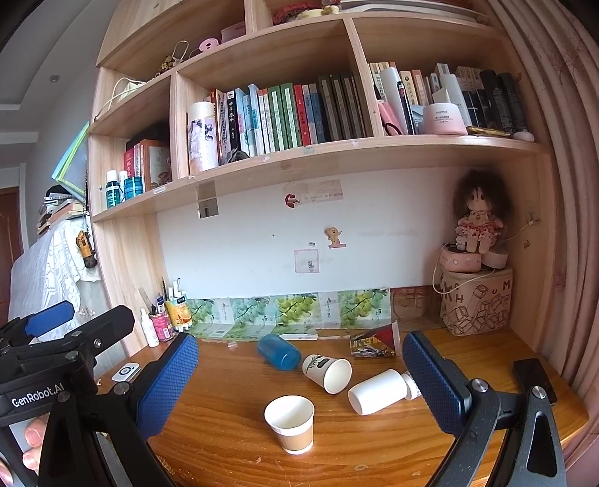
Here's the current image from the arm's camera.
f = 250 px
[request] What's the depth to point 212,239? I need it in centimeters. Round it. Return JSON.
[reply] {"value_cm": 78}
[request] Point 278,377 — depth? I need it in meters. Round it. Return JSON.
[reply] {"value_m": 0.49}
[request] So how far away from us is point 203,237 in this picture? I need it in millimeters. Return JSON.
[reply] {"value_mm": 788}
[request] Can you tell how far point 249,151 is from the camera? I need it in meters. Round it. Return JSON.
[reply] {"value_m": 0.54}
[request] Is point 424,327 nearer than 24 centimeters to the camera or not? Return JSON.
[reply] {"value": false}
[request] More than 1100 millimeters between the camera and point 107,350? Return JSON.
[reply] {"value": false}
